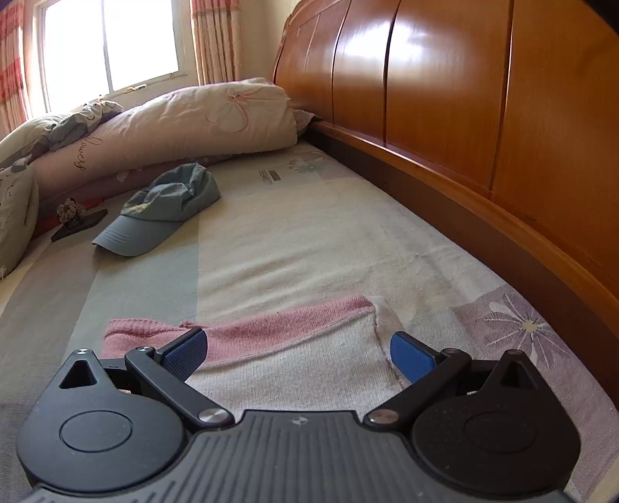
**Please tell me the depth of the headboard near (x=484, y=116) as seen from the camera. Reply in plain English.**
Roughly 25.1 cm from the viewpoint.

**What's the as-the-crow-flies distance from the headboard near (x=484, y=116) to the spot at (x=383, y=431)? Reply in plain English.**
About 35.0 cm, straight-line.

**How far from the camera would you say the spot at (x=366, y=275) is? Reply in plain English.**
Its depth is about 29.6 cm.

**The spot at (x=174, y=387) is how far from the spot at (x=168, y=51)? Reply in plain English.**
Roughly 270.3 cm in a straight line.

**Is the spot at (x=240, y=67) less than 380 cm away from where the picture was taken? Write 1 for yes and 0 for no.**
1

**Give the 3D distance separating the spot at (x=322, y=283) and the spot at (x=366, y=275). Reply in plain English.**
The distance is about 4.7 cm.

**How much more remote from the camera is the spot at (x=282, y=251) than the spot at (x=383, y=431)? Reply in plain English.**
That's about 30.2 cm.

